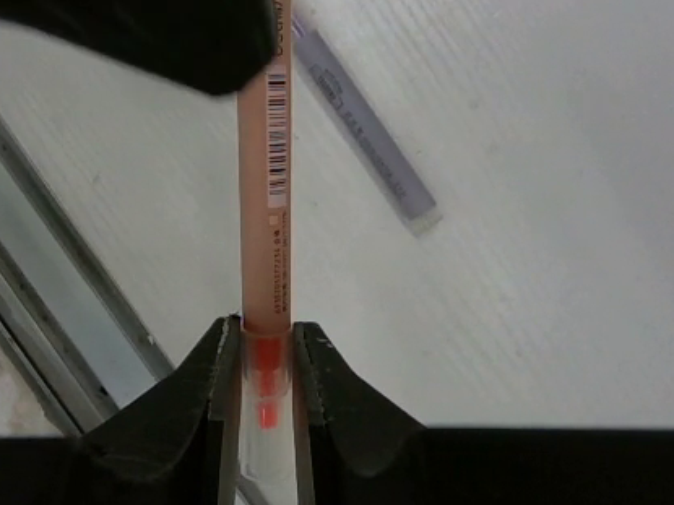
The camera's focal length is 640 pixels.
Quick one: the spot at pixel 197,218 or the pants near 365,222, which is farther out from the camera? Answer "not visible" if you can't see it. not visible
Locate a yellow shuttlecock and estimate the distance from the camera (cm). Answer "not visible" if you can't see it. not visible
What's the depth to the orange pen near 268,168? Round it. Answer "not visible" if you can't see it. 13 cm
